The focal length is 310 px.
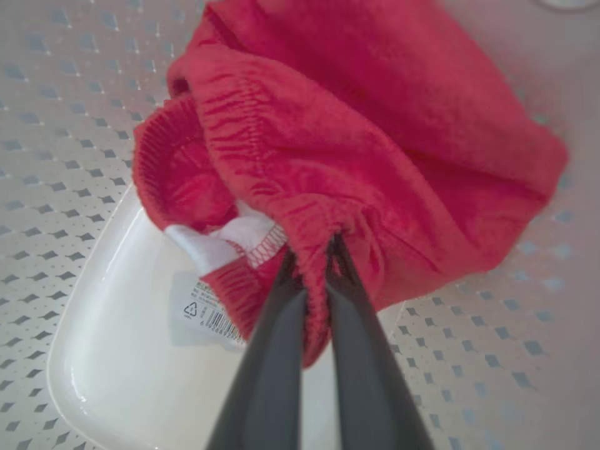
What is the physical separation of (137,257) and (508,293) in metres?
0.207

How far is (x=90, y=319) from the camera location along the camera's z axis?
0.670 feet

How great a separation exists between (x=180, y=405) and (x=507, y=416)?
0.628ft

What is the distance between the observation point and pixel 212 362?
207 mm

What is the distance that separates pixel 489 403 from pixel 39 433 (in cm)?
23.0

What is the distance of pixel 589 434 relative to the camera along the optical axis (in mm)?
70

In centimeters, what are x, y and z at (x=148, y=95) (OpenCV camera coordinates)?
(-8.6, -7.4, 17.6)

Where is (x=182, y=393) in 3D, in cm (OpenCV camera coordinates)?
(-7.6, 11.0, 20.6)

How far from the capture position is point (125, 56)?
0.489 feet

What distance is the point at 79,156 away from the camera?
0.166 m

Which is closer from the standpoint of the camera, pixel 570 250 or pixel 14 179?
pixel 570 250

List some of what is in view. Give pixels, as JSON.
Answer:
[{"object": "clothing", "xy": [362, 143]}]

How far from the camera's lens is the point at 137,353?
0.205 metres

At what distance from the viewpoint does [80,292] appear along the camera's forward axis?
0.661 feet

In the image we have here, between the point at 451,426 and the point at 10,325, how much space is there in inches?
8.88

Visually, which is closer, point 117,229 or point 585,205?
point 585,205

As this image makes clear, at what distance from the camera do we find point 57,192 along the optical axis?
0.166 m

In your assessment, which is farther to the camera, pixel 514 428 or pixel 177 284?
pixel 177 284
